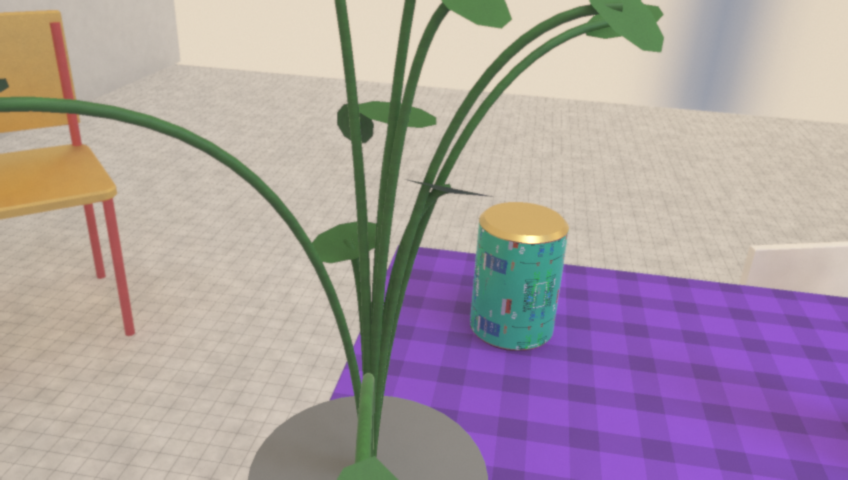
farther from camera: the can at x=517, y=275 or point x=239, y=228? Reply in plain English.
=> When the can at x=517, y=275 and point x=239, y=228 are compared by camera distance, the farther is point x=239, y=228.
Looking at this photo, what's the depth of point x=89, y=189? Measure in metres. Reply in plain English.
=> Measured from the camera, point x=89, y=189 is 1.86m away.
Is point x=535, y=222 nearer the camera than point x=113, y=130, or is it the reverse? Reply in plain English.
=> Of point x=535, y=222 and point x=113, y=130, the lower depth value goes to point x=535, y=222.
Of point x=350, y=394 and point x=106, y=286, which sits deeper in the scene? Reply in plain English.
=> Of the two, point x=350, y=394 and point x=106, y=286, the farther is point x=106, y=286.
